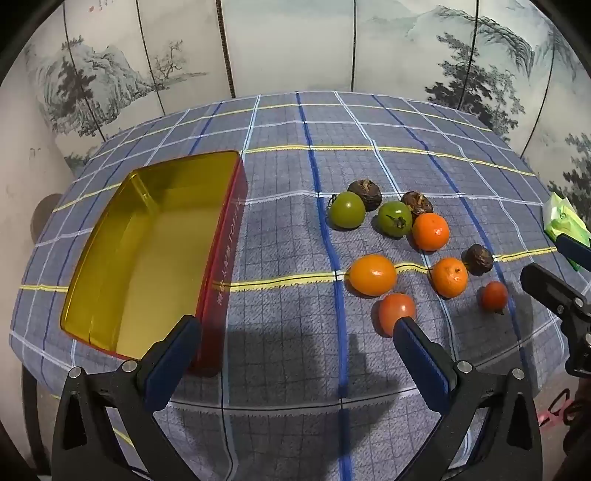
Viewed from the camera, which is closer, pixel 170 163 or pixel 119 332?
pixel 119 332

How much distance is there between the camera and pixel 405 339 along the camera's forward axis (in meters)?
0.09

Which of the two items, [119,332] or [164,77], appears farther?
[164,77]

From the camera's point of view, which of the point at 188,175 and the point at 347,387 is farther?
the point at 188,175

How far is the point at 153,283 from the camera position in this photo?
203 millimetres

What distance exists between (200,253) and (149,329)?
0.10 metres

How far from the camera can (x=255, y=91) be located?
758 mm

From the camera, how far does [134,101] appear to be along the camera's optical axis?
0.80 meters

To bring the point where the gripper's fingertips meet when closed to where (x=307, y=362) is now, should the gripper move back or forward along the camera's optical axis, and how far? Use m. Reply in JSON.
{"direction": "forward", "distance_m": 0.027}

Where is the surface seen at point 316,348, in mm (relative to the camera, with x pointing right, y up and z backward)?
(16, -76, -164)

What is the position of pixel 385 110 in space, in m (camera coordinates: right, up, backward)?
(0.213, 0.333, -0.435)

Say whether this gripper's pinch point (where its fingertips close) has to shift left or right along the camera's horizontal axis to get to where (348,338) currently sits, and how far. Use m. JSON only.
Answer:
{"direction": "right", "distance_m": 0.042}

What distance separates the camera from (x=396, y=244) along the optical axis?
0.21m

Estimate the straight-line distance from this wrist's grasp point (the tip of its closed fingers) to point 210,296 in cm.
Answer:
6.4

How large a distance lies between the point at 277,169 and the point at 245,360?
238 millimetres

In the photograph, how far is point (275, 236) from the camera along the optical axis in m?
0.23

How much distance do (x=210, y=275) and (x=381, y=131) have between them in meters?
0.39

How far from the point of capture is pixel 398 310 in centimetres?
15.3

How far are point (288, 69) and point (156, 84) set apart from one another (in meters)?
0.69

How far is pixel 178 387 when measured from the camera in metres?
0.14

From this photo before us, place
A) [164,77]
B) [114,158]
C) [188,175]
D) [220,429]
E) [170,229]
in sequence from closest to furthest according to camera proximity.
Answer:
1. [220,429]
2. [170,229]
3. [188,175]
4. [114,158]
5. [164,77]

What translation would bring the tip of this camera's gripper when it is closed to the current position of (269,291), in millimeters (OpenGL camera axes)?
(-23, -1, -66)

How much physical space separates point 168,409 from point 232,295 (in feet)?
0.40

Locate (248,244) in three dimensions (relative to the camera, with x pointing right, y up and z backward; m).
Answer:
(-0.049, 0.006, -0.227)

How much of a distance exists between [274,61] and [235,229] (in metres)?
0.83

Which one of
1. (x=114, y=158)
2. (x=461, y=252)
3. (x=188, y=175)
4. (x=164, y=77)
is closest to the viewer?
(x=461, y=252)

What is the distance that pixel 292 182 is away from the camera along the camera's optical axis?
0.28m
